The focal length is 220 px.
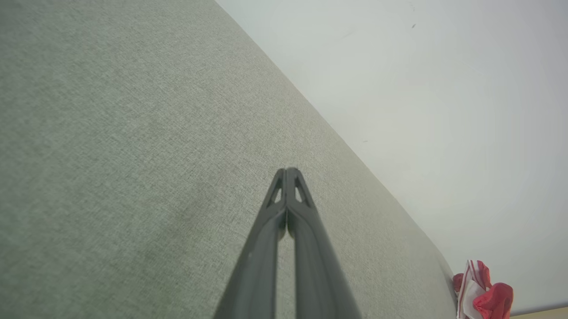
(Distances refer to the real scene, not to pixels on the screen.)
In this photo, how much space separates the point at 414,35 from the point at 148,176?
0.617 meters

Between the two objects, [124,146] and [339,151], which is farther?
[339,151]

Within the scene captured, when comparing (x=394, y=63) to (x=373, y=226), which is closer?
(x=373, y=226)

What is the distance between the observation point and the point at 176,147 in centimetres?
15.9

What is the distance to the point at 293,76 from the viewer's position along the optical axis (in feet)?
1.902

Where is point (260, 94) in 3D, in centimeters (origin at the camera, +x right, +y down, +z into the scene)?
(-3.2, -10.1, 28.2)

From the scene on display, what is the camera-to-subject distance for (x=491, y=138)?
0.580 meters

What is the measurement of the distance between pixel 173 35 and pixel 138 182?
17.5 centimetres

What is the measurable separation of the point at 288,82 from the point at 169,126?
0.278m

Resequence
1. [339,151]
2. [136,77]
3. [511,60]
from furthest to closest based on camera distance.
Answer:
1. [511,60]
2. [339,151]
3. [136,77]

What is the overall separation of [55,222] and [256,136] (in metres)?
0.166

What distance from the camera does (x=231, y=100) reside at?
22.8 cm

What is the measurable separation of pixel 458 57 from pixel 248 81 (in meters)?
0.536

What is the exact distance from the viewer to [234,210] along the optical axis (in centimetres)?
16.9

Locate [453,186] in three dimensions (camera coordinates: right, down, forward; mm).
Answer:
(551, 53, 685)

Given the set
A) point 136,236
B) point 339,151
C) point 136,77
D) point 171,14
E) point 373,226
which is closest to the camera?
point 136,236

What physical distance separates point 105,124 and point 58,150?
0.030 metres

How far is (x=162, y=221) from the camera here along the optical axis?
133 mm

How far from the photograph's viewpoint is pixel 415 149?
63.8cm

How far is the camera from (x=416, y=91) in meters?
0.551

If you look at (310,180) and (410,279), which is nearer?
(310,180)

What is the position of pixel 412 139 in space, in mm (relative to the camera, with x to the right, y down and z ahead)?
(374, -91, 623)

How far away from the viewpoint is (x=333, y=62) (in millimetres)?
548
